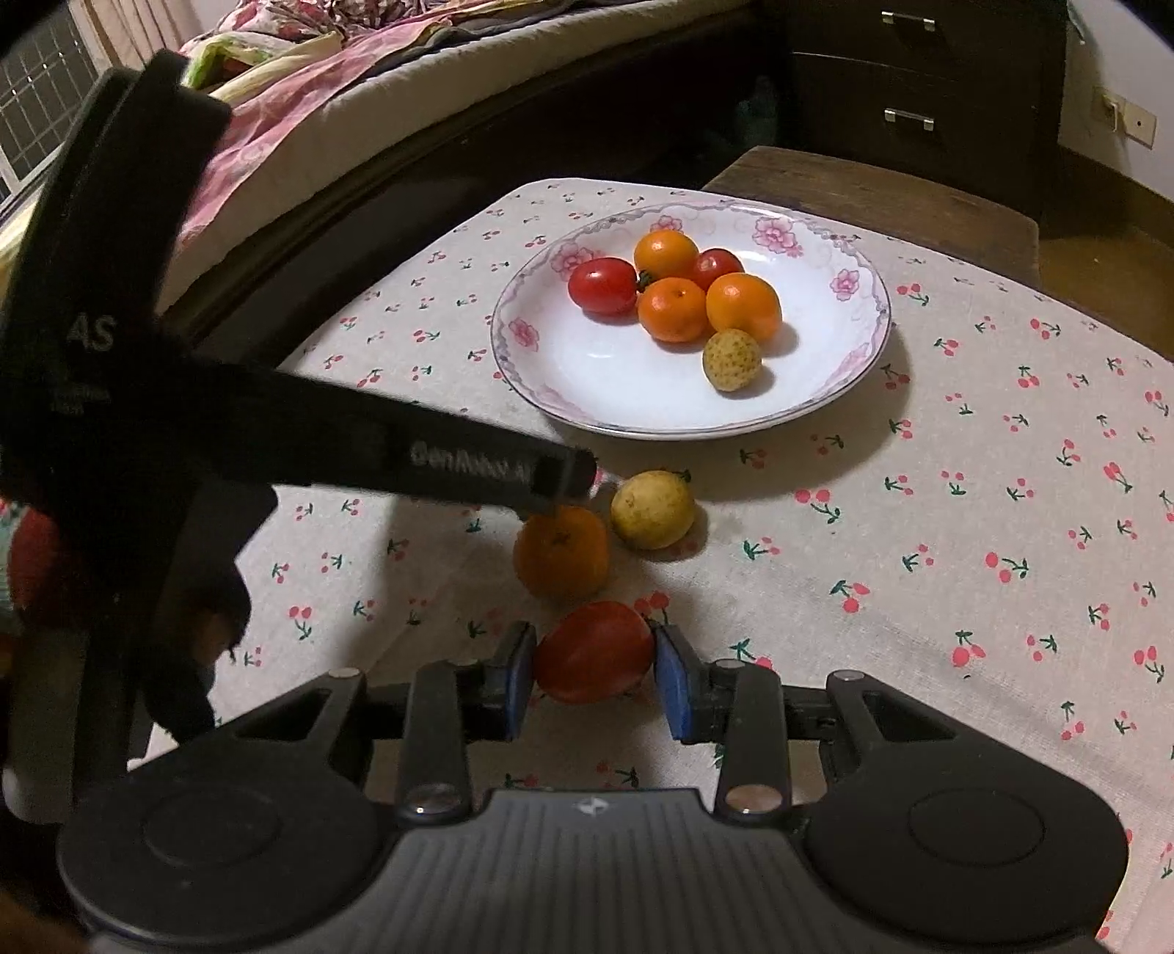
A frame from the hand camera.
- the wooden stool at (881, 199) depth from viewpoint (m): 0.34
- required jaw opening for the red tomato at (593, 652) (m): 0.03
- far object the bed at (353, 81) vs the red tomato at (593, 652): bed
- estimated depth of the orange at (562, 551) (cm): 18
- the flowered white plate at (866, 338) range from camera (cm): 20
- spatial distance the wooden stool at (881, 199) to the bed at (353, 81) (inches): 17
